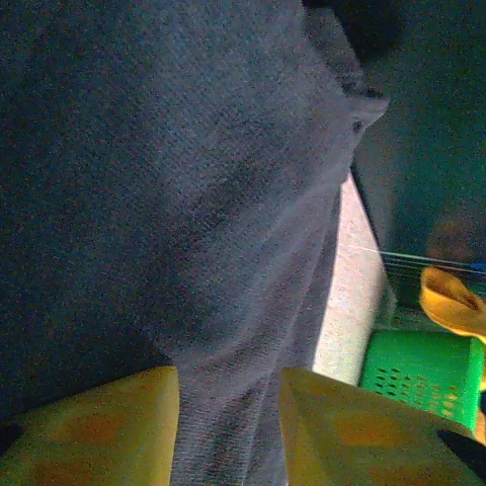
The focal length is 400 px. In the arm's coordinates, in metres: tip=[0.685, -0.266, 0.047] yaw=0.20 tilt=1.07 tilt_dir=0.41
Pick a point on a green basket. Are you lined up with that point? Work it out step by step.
Green basket: at (428, 370)
Spot straight below the gripper: (172, 366)
Offset right in the image ≈ 0.296 m
Offset up in the image ≈ -0.157 m
Image right, in the arm's axes = (cos(yaw), sin(yaw)) = (cos(0.20), sin(0.20)) = (0.980, 0.199)
Image up, in the arm's axes = (-sin(yaw), cos(yaw)) = (-0.199, 0.980)
Move = offset right * image right + offset up * image up = 0.296 * (0.980, 0.199) + (-0.157) * (-0.199, 0.980) = (0.321, -0.095) m
Goal = tip + move = (0.685, -0.266) + (0.321, -0.095) = (1.006, -0.361) m
Length of the move = sqrt(0.321^2 + (-0.095)^2) = 0.335 m
Lined up (within 0.02 m)? 0.335 >= 0.02, so no
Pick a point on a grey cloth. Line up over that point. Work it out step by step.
Grey cloth: at (125, 169)
Spot straight below the gripper: (172, 366)
Offset right in the image ≈ -0.008 m
Offset up in the image ≈ 0.051 m
Image right, in the arm's axes = (cos(yaw), sin(yaw)) = (cos(0.20), sin(0.20)) = (0.980, 0.199)
Image up, in the arm's axes = (-sin(yaw), cos(yaw)) = (-0.199, 0.980)
Move = offset right * image right + offset up * image up = -0.008 * (0.980, 0.199) + 0.051 * (-0.199, 0.980) = (-0.018, 0.048) m
Goal = tip + move = (0.685, -0.266) + (-0.018, 0.048) = (0.667, -0.218) m
Length of the move = sqrt((-0.018)^2 + 0.048^2) = 0.051 m
Already lined up (within 0.02 m)? 0.051 >= 0.02, so no
